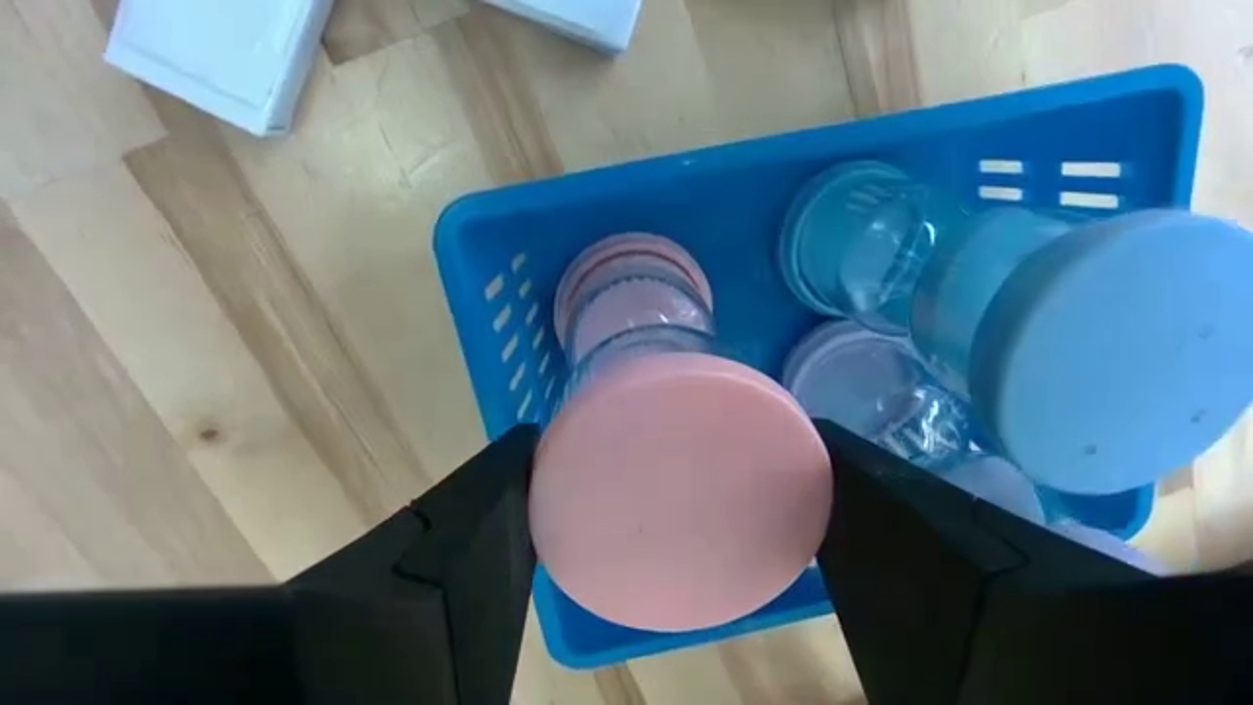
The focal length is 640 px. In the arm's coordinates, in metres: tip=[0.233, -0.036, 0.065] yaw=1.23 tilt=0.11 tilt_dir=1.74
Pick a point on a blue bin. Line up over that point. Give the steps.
Blue bin: pixel (492, 257)
Going straight down, the gripper lands at: (684, 455)
Offset right in the image ≈ -0.034 m
Offset up in the image ≈ 0.028 m
Image right, in the arm's axes = (cos(yaw), sin(yaw)) = (cos(1.23), sin(1.23)) = (0.334, 0.942)
Image up, in the arm's axes = (-sin(yaw), cos(yaw)) = (-0.942, 0.334)
Move = offset right * image right + offset up * image up = -0.034 * (0.334, 0.942) + 0.028 * (-0.942, 0.334) = (-0.038, -0.023) m
New position = tip + move = (0.233, -0.036) + (-0.038, -0.023) = (0.195, -0.059) m
Length of the move = sqrt((-0.038)^2 + (-0.023)^2) = 0.044 m
Lined up to begin with (within 0.02 m)? 0.044 >= 0.02, so no
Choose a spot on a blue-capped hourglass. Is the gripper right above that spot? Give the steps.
Blue-capped hourglass: pixel (1097, 353)
Going straight down, the gripper lands at: (684, 455)
Offset right in the image ≈ 0.057 m
Offset up in the image ≈ 0.022 m
Image right, in the arm's axes = (cos(yaw), sin(yaw)) = (cos(1.23), sin(1.23)) = (0.334, 0.942)
Image up, in the arm's axes = (-sin(yaw), cos(yaw)) = (-0.942, 0.334)
Move = offset right * image right + offset up * image up = 0.057 * (0.334, 0.942) + 0.022 * (-0.942, 0.334) = (-0.002, 0.061) m
New position = tip + move = (0.233, -0.036) + (-0.002, 0.061) = (0.231, 0.025) m
Length of the move = sqrt((-0.002)^2 + 0.061^2) = 0.061 m
Lined up (within 0.02 m)? 0.061 >= 0.02, so no
